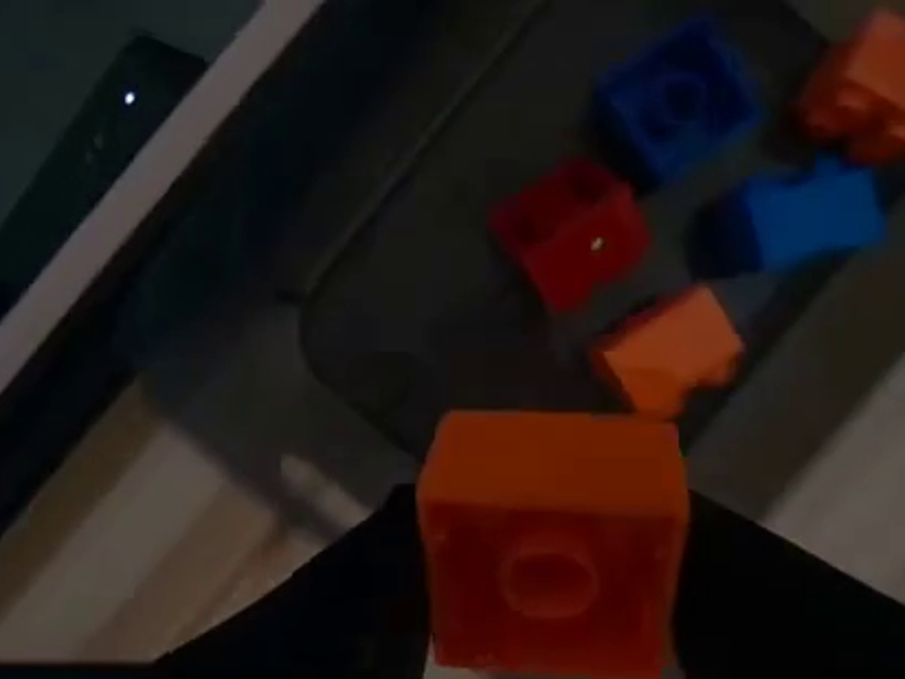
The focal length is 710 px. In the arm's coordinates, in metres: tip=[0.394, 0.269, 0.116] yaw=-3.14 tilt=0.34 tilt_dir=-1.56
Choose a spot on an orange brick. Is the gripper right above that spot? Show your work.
Orange brick: pixel (552, 486)
Spot straight below the gripper: (556, 526)
Gap right in the picture ≈ -0.002 m
Gap up in the picture ≈ 0.009 m
Picture right, in the arm's axes = (cos(yaw), sin(yaw)) = (cos(-3.14), sin(-3.14)) = (-1.000, -0.002)
Picture up, in the arm's axes = (-sin(yaw), cos(yaw)) = (0.002, -1.000)
Move = gap right × picture right + gap up × picture up = -0.002 × (-1.000, -0.002) + 0.009 × (0.002, -1.000) = (0.002, -0.009) m
Goal = tip + move = (0.394, 0.269) + (0.002, -0.009) = (0.396, 0.260) m
Length of the move = √(0.002² + (-0.009)²) = 0.009 m
Lined up (within 0.02 m)? 0.009 < 0.02, so yes
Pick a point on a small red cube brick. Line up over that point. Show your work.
Small red cube brick: pixel (570, 227)
Spot straight below the gripper: (556, 526)
Gap right in the picture ≈ 0.009 m
Gap up in the picture ≈ 0.062 m
Picture right, in the arm's axes = (cos(yaw), sin(yaw)) = (cos(-3.14), sin(-3.14)) = (-1.000, -0.002)
Picture up, in the arm's axes = (-sin(yaw), cos(yaw)) = (0.002, -1.000)
Move = gap right × picture right + gap up × picture up = 0.009 × (-1.000, -0.002) + 0.062 × (0.002, -1.000) = (-0.009, -0.062) m
Goal = tip + move = (0.394, 0.269) + (-0.009, -0.062) = (0.385, 0.207) m
Length of the move = √((-0.009)² + (-0.062)²) = 0.063 m
Lined up to begin with (within 0.02 m)? 0.063 ≥ 0.02, so no
